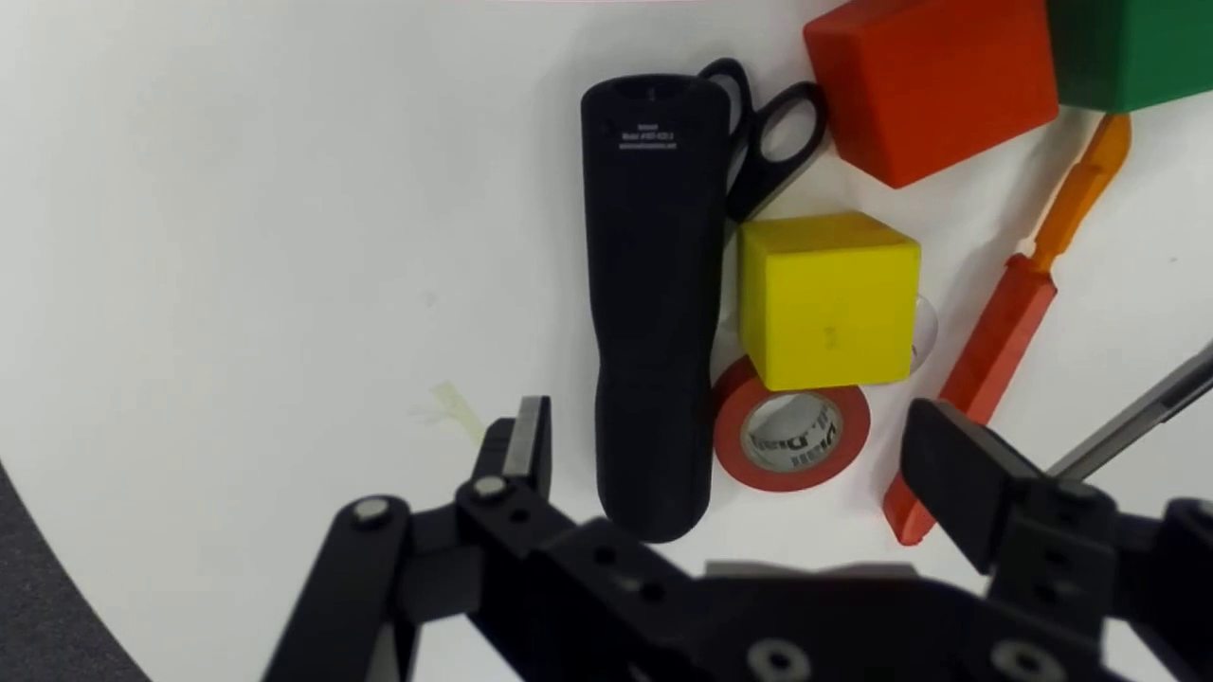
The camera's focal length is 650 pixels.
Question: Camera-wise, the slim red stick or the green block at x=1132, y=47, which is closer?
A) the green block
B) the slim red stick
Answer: A)

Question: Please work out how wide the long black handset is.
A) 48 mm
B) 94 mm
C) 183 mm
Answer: A)

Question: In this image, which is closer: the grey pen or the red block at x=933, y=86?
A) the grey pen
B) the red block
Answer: B)

